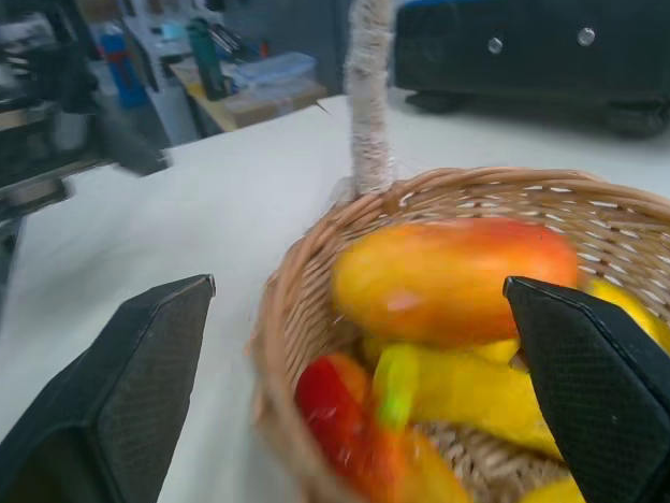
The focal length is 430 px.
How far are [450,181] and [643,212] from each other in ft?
0.32

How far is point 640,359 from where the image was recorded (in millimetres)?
63

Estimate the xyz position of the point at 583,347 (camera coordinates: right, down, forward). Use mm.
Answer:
(43, 16, 72)

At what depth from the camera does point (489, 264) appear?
6.54 inches

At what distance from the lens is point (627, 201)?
0.715ft

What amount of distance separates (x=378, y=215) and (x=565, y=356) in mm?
145

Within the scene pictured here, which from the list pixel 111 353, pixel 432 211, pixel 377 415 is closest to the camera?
pixel 111 353

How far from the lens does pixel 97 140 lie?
20.7cm

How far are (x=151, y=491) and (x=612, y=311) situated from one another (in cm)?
8.3

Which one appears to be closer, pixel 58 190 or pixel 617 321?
pixel 617 321

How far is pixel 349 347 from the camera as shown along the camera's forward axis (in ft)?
0.70

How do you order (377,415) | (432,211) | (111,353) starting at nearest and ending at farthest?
(111,353), (377,415), (432,211)

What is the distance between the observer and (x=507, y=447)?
190mm

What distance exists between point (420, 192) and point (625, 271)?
0.396 feet

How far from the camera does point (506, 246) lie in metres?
0.17

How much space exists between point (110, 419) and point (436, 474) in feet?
0.45

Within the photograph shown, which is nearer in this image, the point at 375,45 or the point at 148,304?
the point at 148,304

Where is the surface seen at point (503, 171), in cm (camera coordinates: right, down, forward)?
(9.0, -4.3, 22.9)

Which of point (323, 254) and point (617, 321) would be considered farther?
point (323, 254)

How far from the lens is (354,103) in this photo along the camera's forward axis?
0.18 m

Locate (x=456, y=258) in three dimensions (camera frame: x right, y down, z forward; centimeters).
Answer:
(4.8, 0.3, 16.9)

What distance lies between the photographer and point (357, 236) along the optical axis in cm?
21.2

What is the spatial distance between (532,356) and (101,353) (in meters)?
0.08
